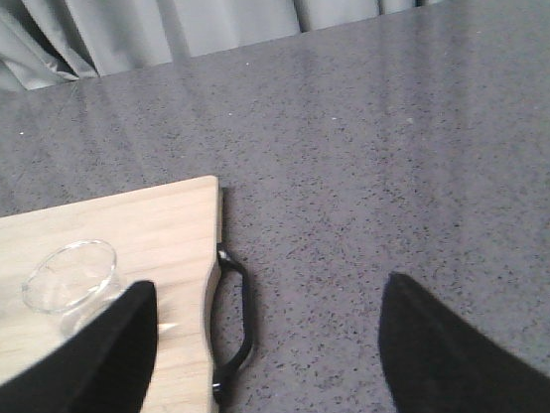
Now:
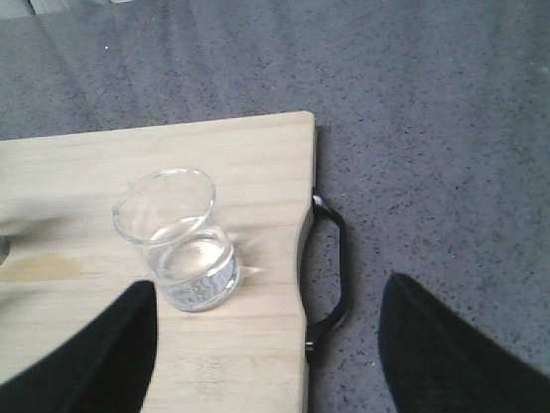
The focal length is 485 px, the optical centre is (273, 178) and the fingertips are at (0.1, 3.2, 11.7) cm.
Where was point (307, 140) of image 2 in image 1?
[211, 201]
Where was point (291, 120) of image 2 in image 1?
[196, 185]
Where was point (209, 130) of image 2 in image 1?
[121, 202]
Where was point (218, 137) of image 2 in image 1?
[130, 207]
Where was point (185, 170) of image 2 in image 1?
[87, 242]
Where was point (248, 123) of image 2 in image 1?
[157, 192]
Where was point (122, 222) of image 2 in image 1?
[32, 297]
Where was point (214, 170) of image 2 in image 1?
[127, 238]
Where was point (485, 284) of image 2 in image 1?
[367, 309]
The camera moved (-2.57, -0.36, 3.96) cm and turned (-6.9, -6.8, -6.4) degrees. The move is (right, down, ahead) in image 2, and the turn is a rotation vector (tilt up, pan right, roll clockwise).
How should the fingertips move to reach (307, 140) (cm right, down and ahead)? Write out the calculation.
In image 1: (211, 201)
Lens distortion: small
Without the rotation = (211, 201) rotated by (6.9, 6.8, 6.4) degrees = (270, 139)
Shift in x = 270 - 307 = -37 px
Pixels from centre = 270 - 273 = -3 px
Depth = (focal length * move right - pixels from centre * move ahead) / shift = (485 * (-2.57) - (-3) * 3.96) / (-37) = (-1246.45 - (-11.88)) / (-37) = -1234.57 / (-37) = 33.4 cm
Right of the camera = (x - centre x) * depth / focal length = (307 - 273) * 33.4 / 485 = 2.3 cm
Down from the camera = (y - centre y) * depth / focal length = (140 - 178) * 33.4 / 485 = -2.6 cm
Offset = (right, down, depth) - fingertips = (2.3, -2.6, 33.4) - (0.1, 3.2, 11.7) = (2.2, -5.8, 21.7) cm
Between the fingers? no
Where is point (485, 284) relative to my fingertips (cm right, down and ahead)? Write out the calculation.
In image 1: (367, 309)
Lens distortion: small
Without the rotation = (367, 309) rotated by (6.9, 6.8, 6.4) degrees = (413, 264)
Shift in x = 413 - 485 = -72 px
Pixels from centre = 413 - 273 = 140 px
Depth = (focal length * move right - pixels from centre * move ahead) / shift = (485 * (-2.57) - 140 * 3.96) / (-72) = (-1246.45 - 554.4) / (-72) = -1800.85 / (-72) = 25.0 cm
Right of the camera = (x - centre x) * depth / focal length = (485 - 273) * 25.0 / 485 = 10.9 cm
Down from the camera = (y - centre y) * depth / focal length = (284 - 178) * 25.0 / 485 = 5.5 cm
Offset = (right, down, depth) - fingertips = (10.9, 5.5, 25.0) - (0.1, 3.2, 11.7) = (10.8, 2.3, 13.3) cm
Between the fingers? no
